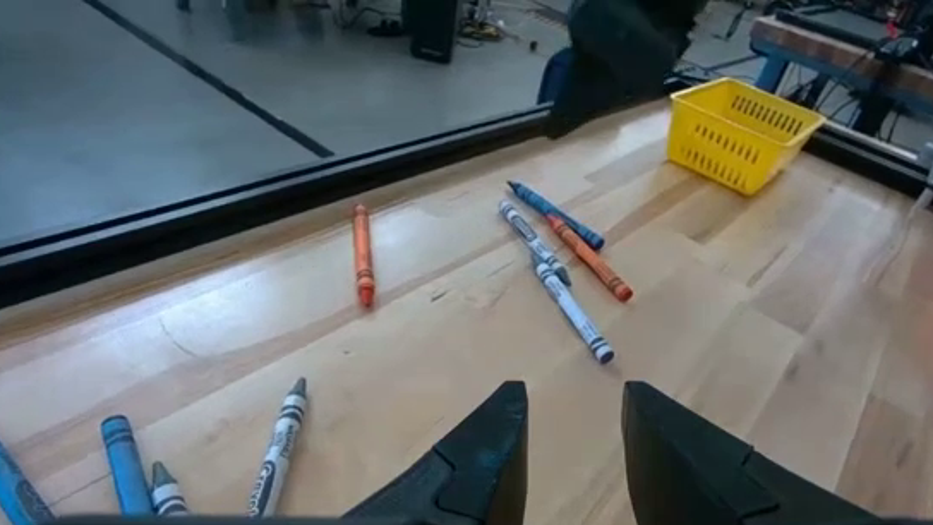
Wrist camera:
The forward distance from the fingertips along the tool axis to the red-orange crayon @ (x=566, y=234) is 10.6 inches.
To line the gripper up with the blue crayon @ (x=127, y=474), it needs to move 5.7 inches to the left.
In end-effector coordinates, the vertical delta from the gripper's pointing axis to the blue crayon @ (x=127, y=474) is 2.3 inches down.
